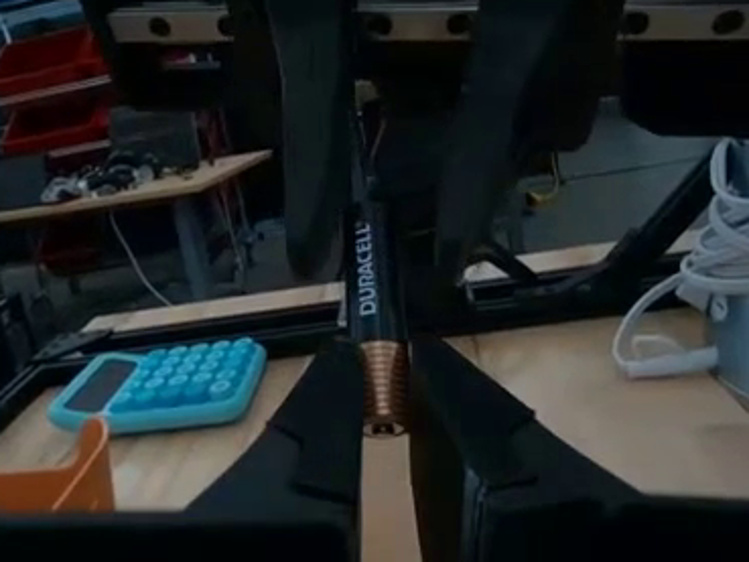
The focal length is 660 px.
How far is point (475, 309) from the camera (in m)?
0.540
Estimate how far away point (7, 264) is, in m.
3.489
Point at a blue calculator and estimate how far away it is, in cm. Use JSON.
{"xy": [179, 388], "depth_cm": 48.7}
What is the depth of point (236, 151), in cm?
352.1
